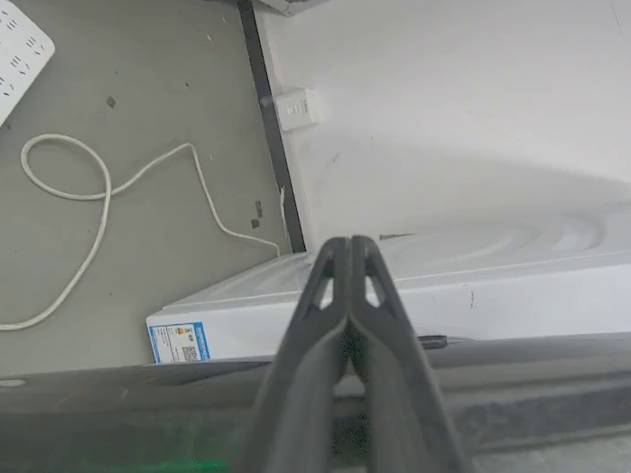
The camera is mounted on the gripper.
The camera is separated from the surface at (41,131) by 68.3 cm.
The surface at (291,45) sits 117.2 cm from the camera.
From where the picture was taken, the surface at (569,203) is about 92.4 cm away.
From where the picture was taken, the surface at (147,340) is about 77.7 cm away.
